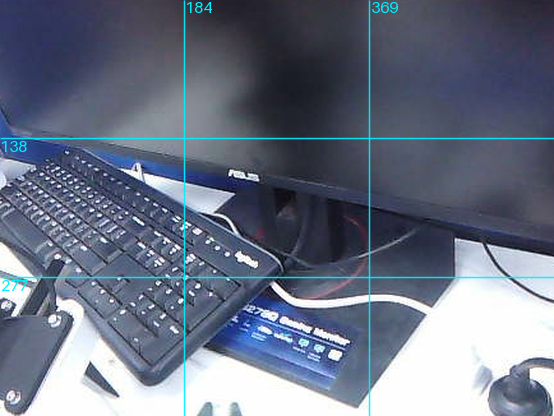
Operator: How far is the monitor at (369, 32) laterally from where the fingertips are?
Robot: I'd say 2.2 inches to the right.
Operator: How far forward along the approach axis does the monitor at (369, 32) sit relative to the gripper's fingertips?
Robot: Roughly 9.7 inches.
